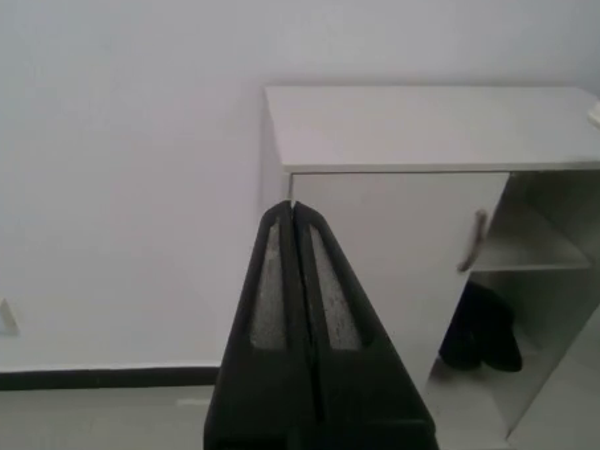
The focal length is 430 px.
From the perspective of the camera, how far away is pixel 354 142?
550mm

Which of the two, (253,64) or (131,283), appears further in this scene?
(131,283)

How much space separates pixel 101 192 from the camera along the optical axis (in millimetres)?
808

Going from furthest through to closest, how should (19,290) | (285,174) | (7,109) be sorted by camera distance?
(19,290), (7,109), (285,174)

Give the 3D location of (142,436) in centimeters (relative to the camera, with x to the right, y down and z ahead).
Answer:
(-39.8, 53.3, 103.0)

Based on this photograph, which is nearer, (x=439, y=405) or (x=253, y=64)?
(x=253, y=64)

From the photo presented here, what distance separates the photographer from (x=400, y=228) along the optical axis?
1.900 ft

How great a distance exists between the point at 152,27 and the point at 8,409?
1014 millimetres

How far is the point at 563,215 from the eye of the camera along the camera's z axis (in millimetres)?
842

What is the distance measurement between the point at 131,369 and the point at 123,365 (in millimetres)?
25

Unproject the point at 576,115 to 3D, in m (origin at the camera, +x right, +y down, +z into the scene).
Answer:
(0.424, -0.168, 0.710)

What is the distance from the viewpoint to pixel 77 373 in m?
1.051

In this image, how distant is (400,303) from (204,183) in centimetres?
43.0

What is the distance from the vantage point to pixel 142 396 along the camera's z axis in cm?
109.8

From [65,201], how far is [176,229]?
0.735 feet

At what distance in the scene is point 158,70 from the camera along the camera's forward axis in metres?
0.713

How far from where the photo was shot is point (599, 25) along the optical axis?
820 millimetres

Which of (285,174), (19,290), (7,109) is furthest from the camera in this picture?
(19,290)

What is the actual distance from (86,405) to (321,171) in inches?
38.04

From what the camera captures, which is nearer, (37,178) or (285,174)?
(285,174)

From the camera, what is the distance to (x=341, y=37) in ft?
2.438

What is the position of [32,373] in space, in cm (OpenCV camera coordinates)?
(-69.2, 38.6, 103.0)

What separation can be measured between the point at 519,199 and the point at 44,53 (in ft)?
3.124
